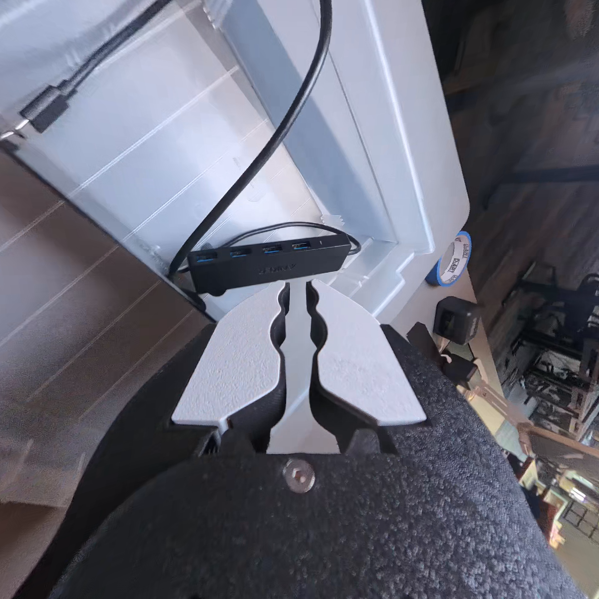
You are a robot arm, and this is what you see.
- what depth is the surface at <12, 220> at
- ~0.141 m.
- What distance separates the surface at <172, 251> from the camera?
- ~0.188 m.
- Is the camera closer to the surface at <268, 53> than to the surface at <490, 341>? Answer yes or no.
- Yes.
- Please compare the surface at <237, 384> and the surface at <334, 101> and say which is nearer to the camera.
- The surface at <237, 384>.
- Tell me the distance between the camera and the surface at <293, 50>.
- ~0.169 m.
